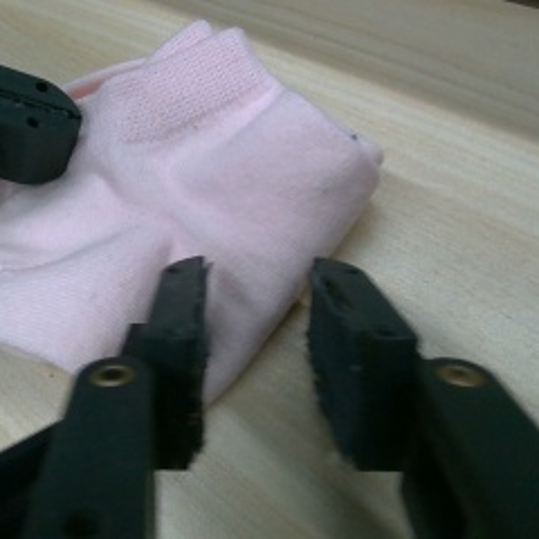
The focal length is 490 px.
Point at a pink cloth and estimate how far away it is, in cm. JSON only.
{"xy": [218, 174], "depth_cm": 9.7}
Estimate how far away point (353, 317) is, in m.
0.072
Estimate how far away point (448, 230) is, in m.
0.116
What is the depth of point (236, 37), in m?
0.104
